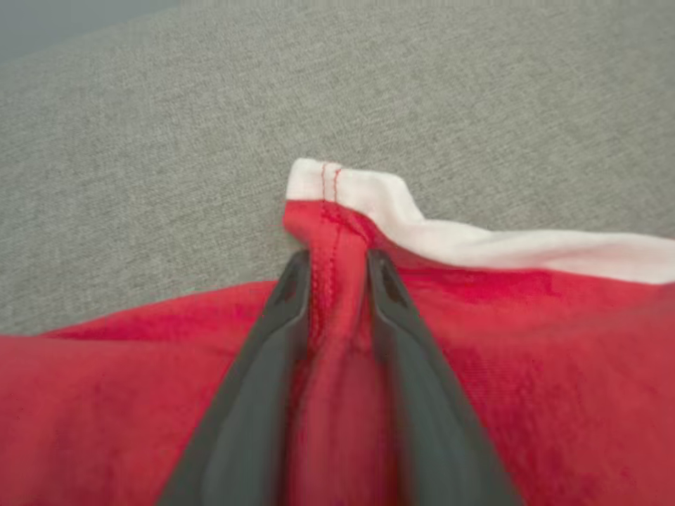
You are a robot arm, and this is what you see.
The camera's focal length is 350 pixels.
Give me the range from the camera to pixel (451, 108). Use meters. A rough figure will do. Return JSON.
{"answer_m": 0.13}
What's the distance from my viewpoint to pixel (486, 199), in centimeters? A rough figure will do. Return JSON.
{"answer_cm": 11}
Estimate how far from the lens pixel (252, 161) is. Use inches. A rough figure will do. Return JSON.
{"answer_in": 5}
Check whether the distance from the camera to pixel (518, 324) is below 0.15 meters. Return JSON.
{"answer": true}
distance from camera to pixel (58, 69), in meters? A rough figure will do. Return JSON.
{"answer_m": 0.14}
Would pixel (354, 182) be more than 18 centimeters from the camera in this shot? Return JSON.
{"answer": false}
